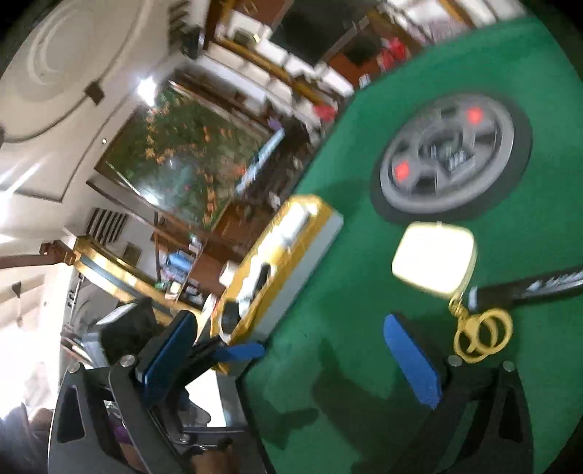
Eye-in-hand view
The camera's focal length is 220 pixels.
Point x=103, y=261 is at a depth of 2.37 metres.
The camera's distance to point x=123, y=237 is greater than its distance to point x=101, y=252 by 1.03 metres.
The camera sees point x=175, y=308 at a depth of 2.80 metres.
The z-distance from the camera to point x=151, y=119 is 2.53 metres.
Point x=351, y=168 sits 0.35 metres from the camera.
The straight-line distance between point x=351, y=168 and point x=184, y=68 is 4.07 metres.
As the crow flies, point x=151, y=119 to point x=101, y=252 is 2.14 metres.
A straight line from point x=103, y=261 to point x=123, y=237 would be 1.26 metres long.
